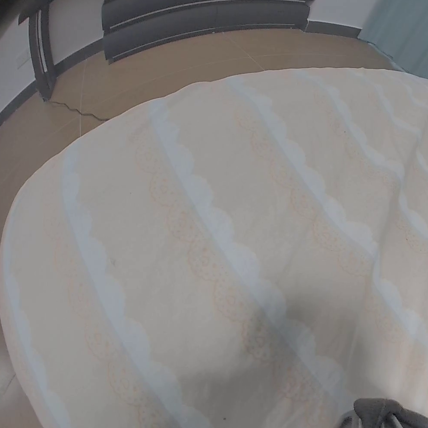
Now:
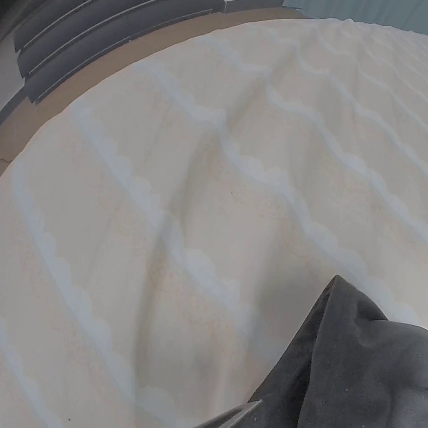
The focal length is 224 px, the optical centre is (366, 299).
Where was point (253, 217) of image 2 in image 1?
[425, 265]
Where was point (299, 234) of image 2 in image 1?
out of view
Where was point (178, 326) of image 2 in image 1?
[374, 341]
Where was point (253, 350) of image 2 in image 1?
[422, 367]
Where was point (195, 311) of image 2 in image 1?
[388, 331]
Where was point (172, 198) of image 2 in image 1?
[368, 230]
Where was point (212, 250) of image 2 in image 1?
[400, 284]
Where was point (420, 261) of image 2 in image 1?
out of view
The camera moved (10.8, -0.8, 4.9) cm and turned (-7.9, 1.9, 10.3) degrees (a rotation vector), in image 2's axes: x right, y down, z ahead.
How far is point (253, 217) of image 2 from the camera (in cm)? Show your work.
Match in image 1: (425, 265)
Lens distortion: too large to triangulate
Depth by eye ≈ 13.0 cm
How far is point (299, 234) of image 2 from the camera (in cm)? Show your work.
Match in image 1: out of view, so can't triangulate
Depth by eye ≈ 14.2 cm
